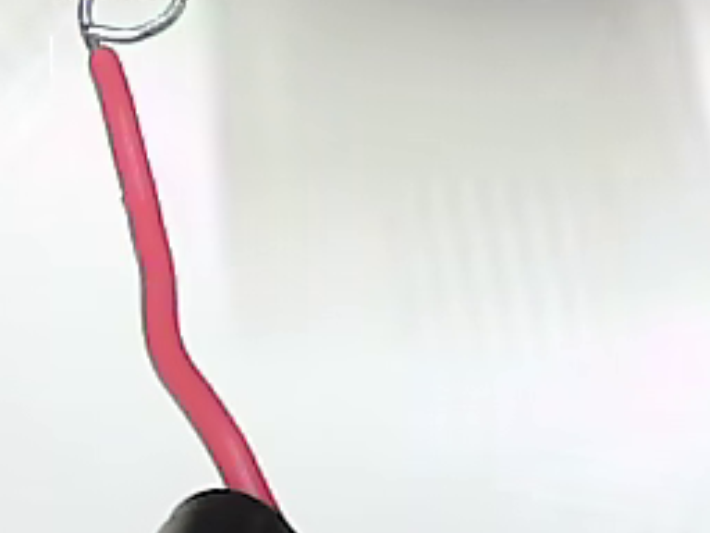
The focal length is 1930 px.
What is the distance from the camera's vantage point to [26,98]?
36.2cm

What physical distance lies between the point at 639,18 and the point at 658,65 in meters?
0.011

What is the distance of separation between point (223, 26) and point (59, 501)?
101 mm

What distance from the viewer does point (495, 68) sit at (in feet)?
1.170

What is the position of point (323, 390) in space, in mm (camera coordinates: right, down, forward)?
(-5, 21, 326)

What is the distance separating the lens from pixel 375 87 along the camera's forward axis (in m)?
0.356

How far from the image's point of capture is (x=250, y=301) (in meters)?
0.336

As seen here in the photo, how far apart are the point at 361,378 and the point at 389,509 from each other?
0.97 inches

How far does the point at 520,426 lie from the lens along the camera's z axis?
32.1 cm

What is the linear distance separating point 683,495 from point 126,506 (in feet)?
0.304

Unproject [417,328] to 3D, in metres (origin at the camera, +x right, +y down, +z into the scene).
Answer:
(0.011, 0.011, 0.331)

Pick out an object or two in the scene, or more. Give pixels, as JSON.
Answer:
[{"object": "red wire", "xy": [165, 273]}]

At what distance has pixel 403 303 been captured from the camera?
333 mm

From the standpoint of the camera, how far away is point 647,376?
1.063 feet

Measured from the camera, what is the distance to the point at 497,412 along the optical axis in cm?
32.2
